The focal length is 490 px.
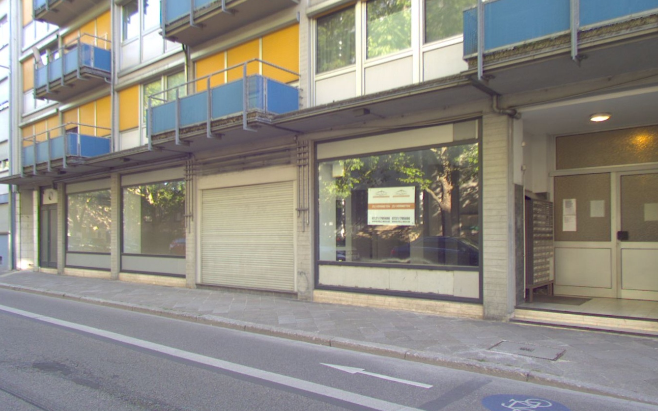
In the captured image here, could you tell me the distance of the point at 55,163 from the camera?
49.1 feet

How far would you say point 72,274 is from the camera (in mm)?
17067

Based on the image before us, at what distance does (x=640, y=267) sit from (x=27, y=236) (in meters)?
21.6

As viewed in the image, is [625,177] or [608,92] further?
[625,177]

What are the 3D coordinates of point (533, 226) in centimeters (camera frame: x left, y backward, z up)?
(-344, -860, -35)

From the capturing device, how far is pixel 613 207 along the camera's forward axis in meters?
9.42

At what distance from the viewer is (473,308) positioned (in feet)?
27.4

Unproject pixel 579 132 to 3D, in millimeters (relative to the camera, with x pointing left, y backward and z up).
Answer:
(-4708, -9781, 1323)

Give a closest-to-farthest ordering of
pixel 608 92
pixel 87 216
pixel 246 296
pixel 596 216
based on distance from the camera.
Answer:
pixel 608 92 < pixel 596 216 < pixel 246 296 < pixel 87 216

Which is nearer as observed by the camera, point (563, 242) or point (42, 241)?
point (563, 242)

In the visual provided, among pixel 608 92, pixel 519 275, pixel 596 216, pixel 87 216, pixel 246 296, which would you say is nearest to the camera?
pixel 608 92

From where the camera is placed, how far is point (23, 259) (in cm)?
2003

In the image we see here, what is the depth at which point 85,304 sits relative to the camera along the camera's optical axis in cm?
1150

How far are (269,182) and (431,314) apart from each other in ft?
15.6

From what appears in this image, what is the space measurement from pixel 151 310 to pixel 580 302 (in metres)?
8.12

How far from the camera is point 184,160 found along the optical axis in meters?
13.0

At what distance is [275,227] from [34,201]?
13.3 m

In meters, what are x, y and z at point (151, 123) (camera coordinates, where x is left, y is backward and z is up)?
(4.32, -11.70, 1.94)

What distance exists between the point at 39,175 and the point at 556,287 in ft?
51.2

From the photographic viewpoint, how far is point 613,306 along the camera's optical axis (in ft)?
30.4

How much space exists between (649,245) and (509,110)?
367 cm

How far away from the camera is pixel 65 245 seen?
17.6 metres

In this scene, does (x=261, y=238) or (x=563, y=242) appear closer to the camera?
(x=563, y=242)
